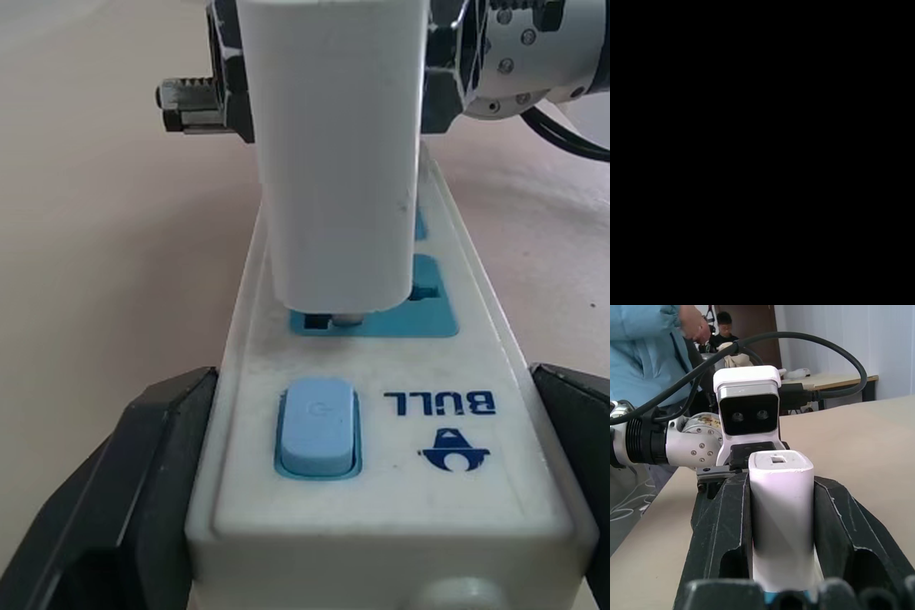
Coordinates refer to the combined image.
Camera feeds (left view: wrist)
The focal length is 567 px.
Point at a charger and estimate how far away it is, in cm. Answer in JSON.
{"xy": [339, 142], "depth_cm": 7.4}
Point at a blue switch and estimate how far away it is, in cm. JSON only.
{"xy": [315, 427], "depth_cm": 8.5}
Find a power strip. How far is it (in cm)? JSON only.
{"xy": [381, 486], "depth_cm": 8.0}
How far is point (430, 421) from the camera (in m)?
0.090
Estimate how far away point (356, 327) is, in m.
0.112
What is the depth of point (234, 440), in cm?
8.7
